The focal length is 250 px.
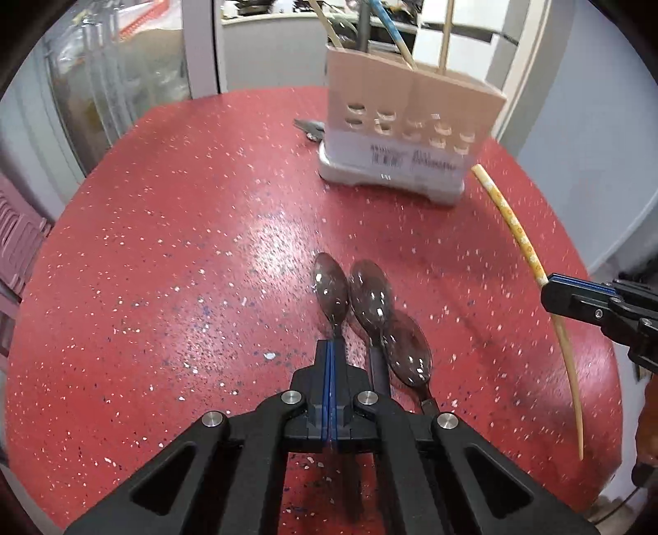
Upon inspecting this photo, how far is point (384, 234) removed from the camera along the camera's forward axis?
0.211 m

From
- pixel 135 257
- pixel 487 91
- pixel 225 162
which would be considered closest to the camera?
pixel 487 91

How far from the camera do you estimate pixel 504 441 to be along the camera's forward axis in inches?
4.92

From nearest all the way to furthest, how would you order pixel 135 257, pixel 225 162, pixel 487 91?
pixel 487 91 < pixel 135 257 < pixel 225 162

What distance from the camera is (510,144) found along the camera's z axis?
0.397 m

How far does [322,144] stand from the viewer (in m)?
0.238

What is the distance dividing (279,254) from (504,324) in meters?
0.194

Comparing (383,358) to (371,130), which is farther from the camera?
(371,130)

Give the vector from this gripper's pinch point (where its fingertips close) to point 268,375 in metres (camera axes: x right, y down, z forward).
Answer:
(-0.039, 0.023, 0.014)

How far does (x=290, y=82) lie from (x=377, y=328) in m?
2.057

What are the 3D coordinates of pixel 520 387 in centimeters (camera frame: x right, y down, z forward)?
(14.9, 8.4, 14.7)

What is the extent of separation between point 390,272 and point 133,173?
35.3 centimetres

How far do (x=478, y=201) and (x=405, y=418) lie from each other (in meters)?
0.279

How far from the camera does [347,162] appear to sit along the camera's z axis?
22.0cm

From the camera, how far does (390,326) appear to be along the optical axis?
15.0cm

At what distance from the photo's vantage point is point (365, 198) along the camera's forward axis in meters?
0.233

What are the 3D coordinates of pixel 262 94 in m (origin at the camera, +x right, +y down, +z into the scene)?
(-0.137, -0.371, 0.392)

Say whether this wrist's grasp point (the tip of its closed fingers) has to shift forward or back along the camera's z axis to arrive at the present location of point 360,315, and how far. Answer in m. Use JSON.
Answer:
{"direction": "forward", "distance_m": 0.025}

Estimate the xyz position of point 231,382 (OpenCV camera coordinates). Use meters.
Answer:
(-0.062, 0.063, 0.140)

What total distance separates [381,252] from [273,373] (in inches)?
4.84

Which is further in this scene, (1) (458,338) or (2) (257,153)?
(2) (257,153)

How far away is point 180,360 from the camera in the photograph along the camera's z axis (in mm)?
142

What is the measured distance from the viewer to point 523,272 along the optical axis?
0.676ft

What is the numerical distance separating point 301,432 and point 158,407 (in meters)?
0.124

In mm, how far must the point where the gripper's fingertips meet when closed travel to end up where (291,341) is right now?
38

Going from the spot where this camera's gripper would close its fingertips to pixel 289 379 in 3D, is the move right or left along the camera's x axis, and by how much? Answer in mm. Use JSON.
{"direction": "left", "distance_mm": 25}
